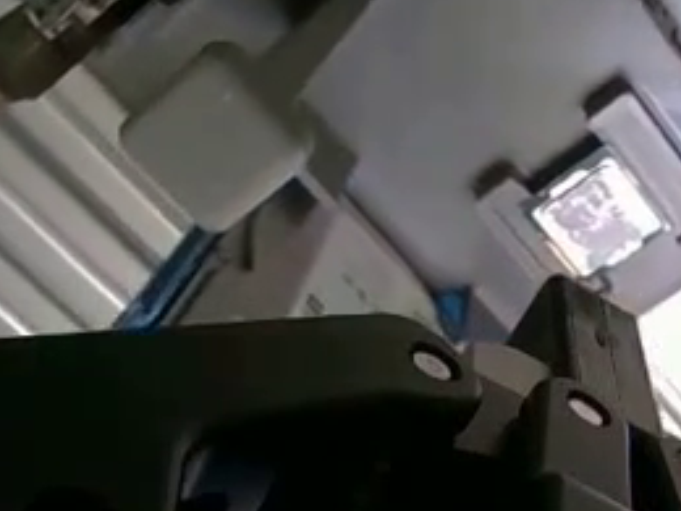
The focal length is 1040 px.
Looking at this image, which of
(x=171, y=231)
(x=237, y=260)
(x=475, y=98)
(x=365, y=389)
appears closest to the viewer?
(x=365, y=389)

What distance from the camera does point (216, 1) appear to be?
0.35 m

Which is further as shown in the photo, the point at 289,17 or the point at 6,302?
the point at 6,302

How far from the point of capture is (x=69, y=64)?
0.27 m

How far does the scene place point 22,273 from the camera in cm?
41.3

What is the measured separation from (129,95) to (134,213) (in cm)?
4.5

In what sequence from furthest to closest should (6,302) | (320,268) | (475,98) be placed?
(6,302), (475,98), (320,268)

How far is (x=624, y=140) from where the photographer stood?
0.33 meters

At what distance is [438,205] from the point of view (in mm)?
361

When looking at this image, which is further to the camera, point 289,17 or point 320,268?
point 289,17

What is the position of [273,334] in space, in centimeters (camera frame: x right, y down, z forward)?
(-0.6, 0.8, 10.5)

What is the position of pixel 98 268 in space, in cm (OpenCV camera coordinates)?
(-8.7, 0.6, 40.6)

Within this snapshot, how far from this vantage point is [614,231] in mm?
340

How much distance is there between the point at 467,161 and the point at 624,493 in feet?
0.84

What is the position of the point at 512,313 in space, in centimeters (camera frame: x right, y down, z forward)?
(6.2, 2.1, 37.2)

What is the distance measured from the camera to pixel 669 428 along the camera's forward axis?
1.286 feet

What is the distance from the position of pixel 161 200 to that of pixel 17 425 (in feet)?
1.03

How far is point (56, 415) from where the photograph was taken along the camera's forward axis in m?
0.08

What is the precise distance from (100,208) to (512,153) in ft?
0.49

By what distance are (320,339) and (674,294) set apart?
28.5cm

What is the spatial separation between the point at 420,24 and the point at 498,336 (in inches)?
4.26

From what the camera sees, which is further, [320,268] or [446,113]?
[446,113]

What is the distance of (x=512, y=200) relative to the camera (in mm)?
346
